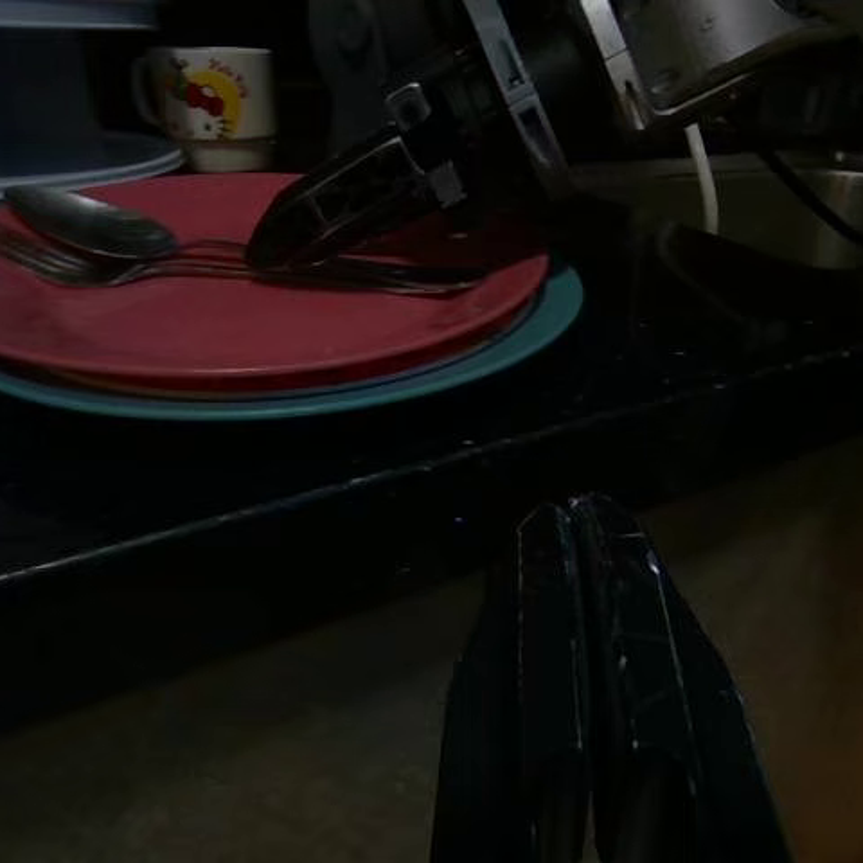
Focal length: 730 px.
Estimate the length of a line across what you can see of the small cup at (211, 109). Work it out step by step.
Actual span ≈ 10.5 cm
Edges: (137, 109), (274, 109)
Apparent span = 274 - 137 = 137 px
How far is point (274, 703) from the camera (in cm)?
23.4
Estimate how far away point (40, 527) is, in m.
0.16
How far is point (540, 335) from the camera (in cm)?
22.6
